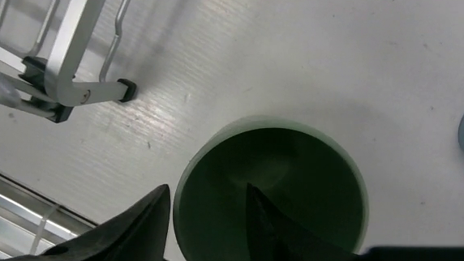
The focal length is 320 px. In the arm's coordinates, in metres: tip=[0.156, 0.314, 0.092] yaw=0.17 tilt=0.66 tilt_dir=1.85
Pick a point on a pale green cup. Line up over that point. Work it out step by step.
Pale green cup: at (285, 193)
Where the gripper would land: (215, 170)
Error right in the picture: about 0.042 m
Error up in the picture: about -0.016 m
Picture right, in the arm's axes = (cos(yaw), sin(yaw)) = (cos(0.17), sin(0.17)) = (0.986, 0.169)
Picture up, in the arm's axes = (-sin(yaw), cos(yaw)) = (-0.169, 0.986)
Move = error right * picture right + error up * picture up = 0.042 * (0.986, 0.169) + (-0.016) * (-0.169, 0.986) = (0.044, -0.009) m
Target = tip + move = (0.156, 0.314) + (0.044, -0.009) = (0.200, 0.305) m
Length of the move = sqrt(0.044^2 + (-0.009)^2) = 0.045 m
Lined up already (within 0.02 m)? 0.045 >= 0.02, so no
